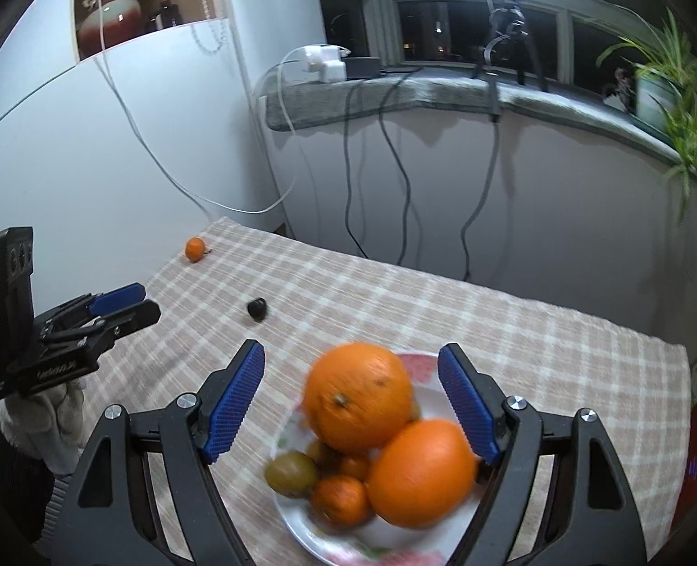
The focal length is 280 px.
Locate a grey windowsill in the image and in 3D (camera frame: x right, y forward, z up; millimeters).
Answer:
(395, 98), at (69, 336, 268)

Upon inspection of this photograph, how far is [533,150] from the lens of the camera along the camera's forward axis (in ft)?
0.953

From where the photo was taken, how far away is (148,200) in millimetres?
361

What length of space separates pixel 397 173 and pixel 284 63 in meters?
0.369

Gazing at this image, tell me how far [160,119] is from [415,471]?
1.797 ft

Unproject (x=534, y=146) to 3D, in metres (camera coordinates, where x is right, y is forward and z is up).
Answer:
(0.257, 0.285, 0.186)

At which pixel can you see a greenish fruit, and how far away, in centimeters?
(291, 474), 14.1 centimeters

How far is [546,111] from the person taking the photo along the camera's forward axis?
23.8cm

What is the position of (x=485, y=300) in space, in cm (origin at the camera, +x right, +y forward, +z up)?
(14.9, 27.7, -2.0)

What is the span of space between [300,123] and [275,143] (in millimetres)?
97

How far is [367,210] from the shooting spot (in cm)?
53.2

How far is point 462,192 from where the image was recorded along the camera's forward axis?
403 mm

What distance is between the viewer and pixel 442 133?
35.0 centimetres

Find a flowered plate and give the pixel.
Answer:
(301,535)

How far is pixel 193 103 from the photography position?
359mm

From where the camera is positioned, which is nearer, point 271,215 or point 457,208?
point 457,208

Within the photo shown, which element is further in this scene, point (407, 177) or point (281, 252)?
point (407, 177)

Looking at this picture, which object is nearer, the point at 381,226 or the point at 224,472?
the point at 224,472

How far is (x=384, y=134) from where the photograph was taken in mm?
398

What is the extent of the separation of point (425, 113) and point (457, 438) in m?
0.398
